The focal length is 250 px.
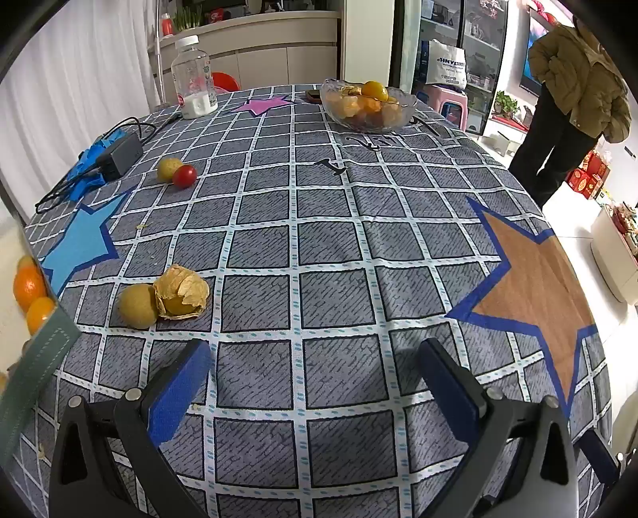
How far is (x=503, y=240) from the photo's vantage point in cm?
15.2

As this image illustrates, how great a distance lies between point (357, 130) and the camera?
253 mm

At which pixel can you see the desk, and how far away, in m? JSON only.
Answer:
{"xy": [339, 223], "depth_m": 0.160}

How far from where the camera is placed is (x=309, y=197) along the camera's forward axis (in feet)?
0.581

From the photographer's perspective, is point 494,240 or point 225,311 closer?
point 225,311

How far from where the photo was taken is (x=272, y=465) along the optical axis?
8.0 centimetres

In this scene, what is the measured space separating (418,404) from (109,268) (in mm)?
222

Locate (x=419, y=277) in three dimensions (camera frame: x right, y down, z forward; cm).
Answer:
(6.2, 0.3, 13.5)

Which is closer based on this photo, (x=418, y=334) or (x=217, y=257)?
(x=418, y=334)

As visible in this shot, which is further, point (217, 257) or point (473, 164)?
point (473, 164)

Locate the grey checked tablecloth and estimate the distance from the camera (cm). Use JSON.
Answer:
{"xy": [339, 247], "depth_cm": 14.8}

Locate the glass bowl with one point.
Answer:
[369,106]

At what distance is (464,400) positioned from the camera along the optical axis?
0.207ft

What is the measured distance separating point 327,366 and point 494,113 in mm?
2566

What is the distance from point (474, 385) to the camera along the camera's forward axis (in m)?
0.067

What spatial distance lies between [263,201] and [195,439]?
0.526 feet

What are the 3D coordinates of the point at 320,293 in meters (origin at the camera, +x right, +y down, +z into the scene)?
(0.004, 0.012, 0.130)

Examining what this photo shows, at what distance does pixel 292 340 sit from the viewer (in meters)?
0.115

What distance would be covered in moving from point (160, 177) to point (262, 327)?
189 millimetres

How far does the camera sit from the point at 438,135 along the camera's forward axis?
9.90 inches
